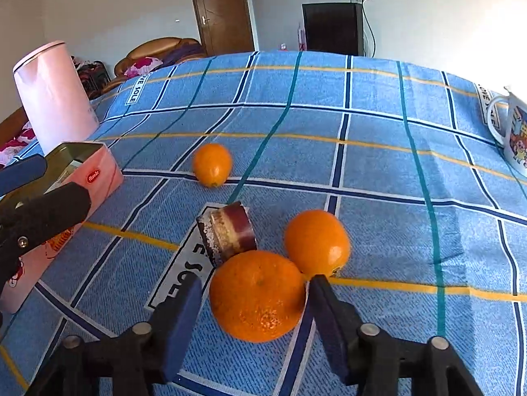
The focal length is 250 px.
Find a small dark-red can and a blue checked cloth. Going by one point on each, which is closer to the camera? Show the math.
Small dark-red can: pixel (228, 234), depth ≈ 13.8 cm
Blue checked cloth: pixel (373, 163), depth ≈ 20.8 cm
Comparison: 13.8 < 20.8
Closer: small dark-red can
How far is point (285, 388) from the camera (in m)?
0.10
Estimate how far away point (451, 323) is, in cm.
9.8
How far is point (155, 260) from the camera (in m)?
0.17
